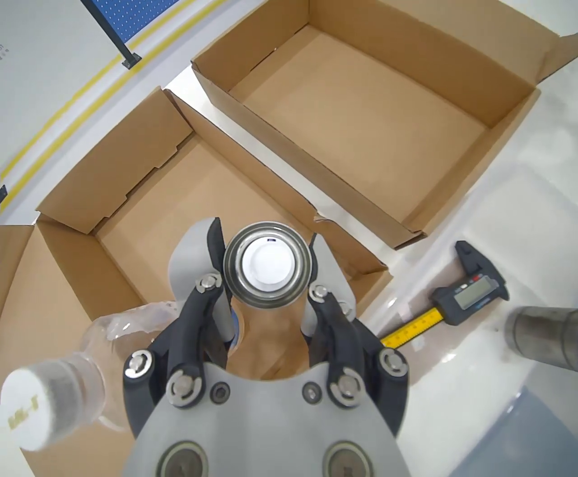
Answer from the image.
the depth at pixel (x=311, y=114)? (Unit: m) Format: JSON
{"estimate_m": 0.28}
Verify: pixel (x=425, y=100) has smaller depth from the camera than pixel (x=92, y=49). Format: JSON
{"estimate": true}
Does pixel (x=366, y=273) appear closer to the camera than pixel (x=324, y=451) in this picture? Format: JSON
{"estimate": false}
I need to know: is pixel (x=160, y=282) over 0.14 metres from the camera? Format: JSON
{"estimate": true}
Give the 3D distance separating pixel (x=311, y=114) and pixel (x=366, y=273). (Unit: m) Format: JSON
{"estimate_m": 0.22}
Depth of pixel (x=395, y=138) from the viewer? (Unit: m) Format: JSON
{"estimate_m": 0.26}
